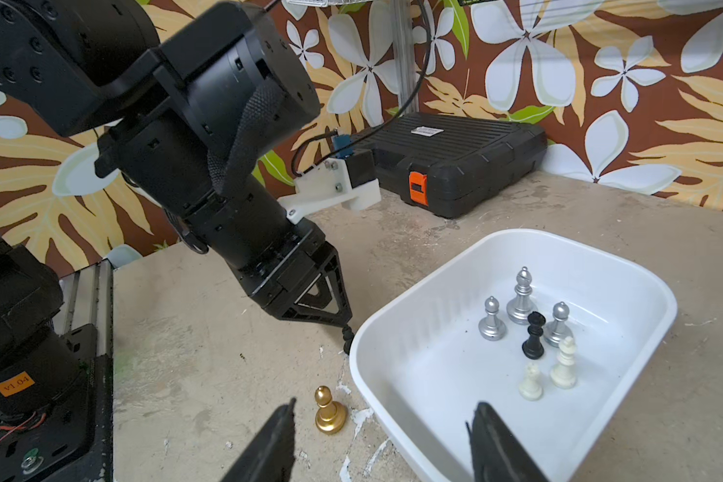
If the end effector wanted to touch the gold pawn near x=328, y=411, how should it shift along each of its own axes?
The fingertips will meet the gold pawn near x=328, y=411 after a gripper-frame move of 4.4cm to the left, 15.3cm down and 11.8cm forward.
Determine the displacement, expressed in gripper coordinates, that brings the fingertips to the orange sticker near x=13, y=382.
Move the gripper 33.7cm to the left, 15.8cm down and 14.6cm forward.
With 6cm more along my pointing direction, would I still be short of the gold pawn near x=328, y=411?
Yes.
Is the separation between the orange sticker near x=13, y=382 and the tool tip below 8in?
No.
